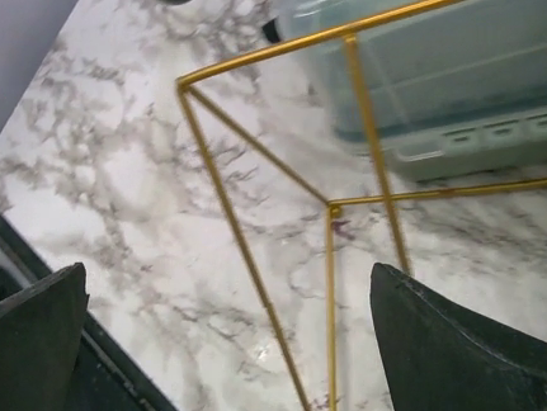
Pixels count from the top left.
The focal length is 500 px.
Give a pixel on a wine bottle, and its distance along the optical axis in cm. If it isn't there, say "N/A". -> N/A
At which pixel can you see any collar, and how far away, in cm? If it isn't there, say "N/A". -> N/A
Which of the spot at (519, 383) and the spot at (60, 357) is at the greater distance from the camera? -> The spot at (60, 357).
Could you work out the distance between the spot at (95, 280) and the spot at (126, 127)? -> Approx. 17.5 cm.
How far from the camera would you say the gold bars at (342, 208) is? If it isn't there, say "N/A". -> Approx. 40.9 cm.
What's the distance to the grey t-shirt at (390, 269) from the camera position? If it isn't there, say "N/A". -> N/A
